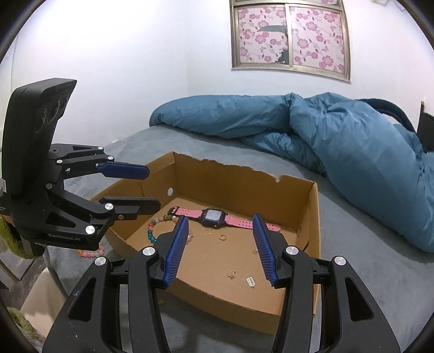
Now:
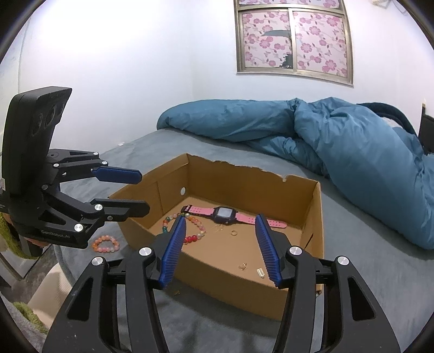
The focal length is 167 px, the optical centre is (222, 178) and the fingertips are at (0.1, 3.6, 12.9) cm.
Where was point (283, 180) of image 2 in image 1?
[276, 180]
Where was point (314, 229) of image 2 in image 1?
[310, 235]
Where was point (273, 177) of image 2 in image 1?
[266, 177]
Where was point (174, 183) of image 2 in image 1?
[160, 183]
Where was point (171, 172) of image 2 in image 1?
[157, 171]
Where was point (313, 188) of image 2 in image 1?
[309, 189]
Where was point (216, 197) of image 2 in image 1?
[205, 198]
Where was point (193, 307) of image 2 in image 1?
[177, 318]
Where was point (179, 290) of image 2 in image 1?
[163, 300]
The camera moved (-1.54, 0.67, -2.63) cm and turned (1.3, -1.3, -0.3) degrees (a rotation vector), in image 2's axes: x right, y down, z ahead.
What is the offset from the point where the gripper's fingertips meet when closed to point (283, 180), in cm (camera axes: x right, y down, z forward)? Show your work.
Same point in image 1: (276, 180)
Lens distortion: small
Without the rotation = (276, 180) rotated by (-1.3, 1.3, 0.3) degrees = (280, 184)
Parallax in y = 184 − 180 = 4 px, too small to triangulate
Depth by eye ≈ 30.1 cm
Right of the camera ≈ 11.5 cm
Down from the camera ≈ 0.3 cm
From the fingertips = (right, down, depth) − fingertips = (11.5, 0.3, 30.1) − (0.1, 3.6, 12.9) = (11.4, -3.3, 17.2) cm
Would closing now pinch that exact spot? no
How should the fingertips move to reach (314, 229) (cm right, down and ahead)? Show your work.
Same point in image 1: (310, 235)
Lens distortion: too large to triangulate
Depth by eye ≈ 19.9 cm
Right of the camera ≈ 12.9 cm
Down from the camera ≈ 7.0 cm
From the fingertips = (right, down, depth) − fingertips = (12.9, 7.0, 19.9) − (0.1, 3.6, 12.9) = (12.8, 3.4, 7.0) cm
Would closing now pinch that exact spot? no
